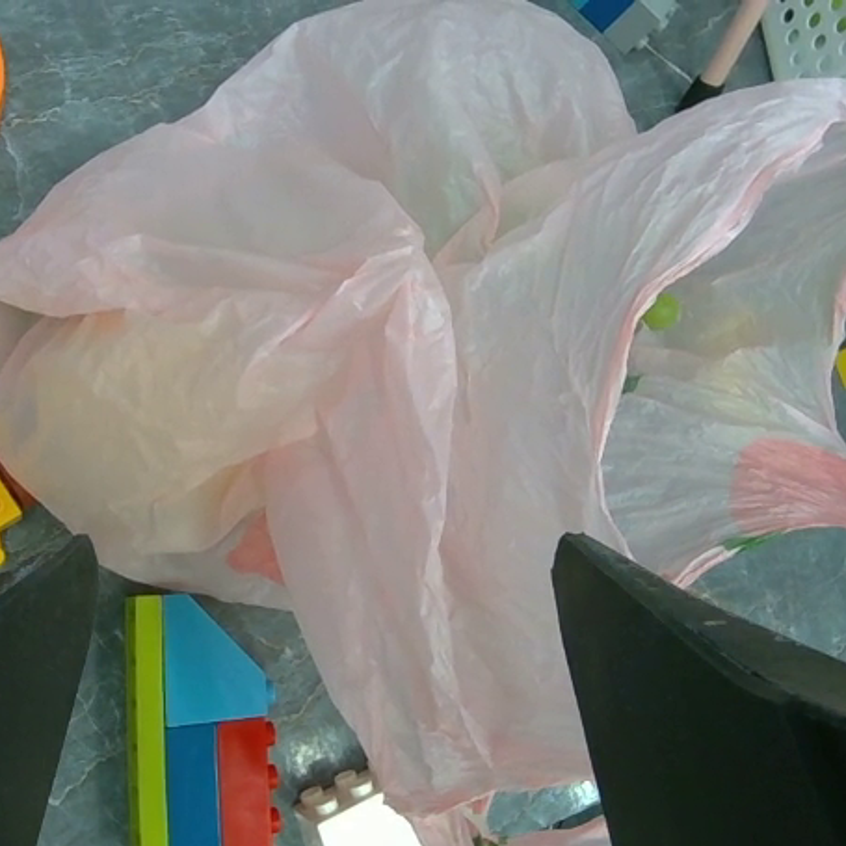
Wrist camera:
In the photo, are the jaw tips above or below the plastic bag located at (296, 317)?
below

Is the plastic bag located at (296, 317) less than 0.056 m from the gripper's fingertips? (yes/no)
no

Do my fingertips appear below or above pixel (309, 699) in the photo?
above

